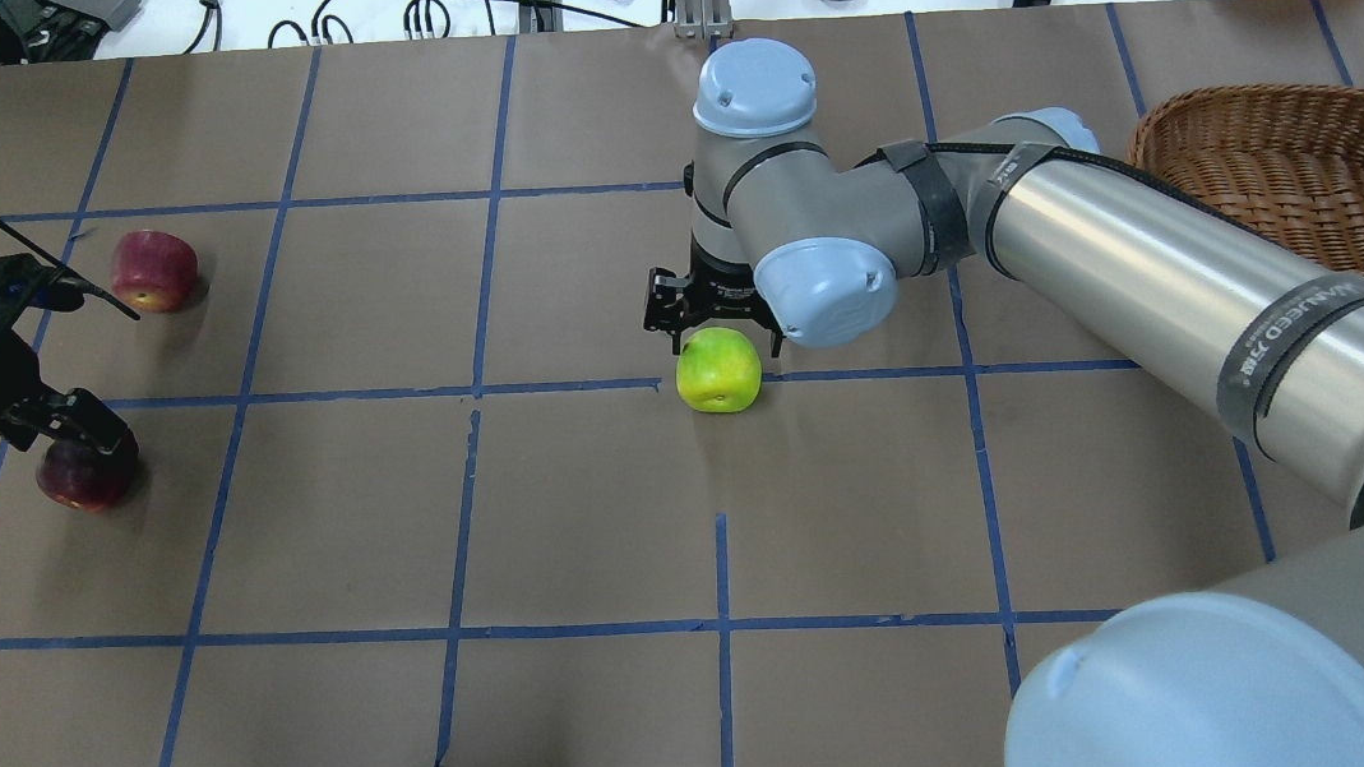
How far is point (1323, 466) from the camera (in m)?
0.33
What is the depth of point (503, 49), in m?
1.09
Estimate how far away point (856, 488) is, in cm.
83.0
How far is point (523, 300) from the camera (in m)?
0.94
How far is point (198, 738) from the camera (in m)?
0.77
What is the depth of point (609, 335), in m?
0.91
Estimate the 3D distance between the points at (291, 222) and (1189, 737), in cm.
101.0
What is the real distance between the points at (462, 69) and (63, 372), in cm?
54.8
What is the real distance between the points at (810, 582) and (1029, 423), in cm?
26.2
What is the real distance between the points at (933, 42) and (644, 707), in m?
0.80
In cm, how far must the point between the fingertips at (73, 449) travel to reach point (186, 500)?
10.4
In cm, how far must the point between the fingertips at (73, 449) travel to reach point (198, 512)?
11.8
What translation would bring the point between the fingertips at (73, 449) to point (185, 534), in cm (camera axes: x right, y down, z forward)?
8.2, 8.2, 3.4
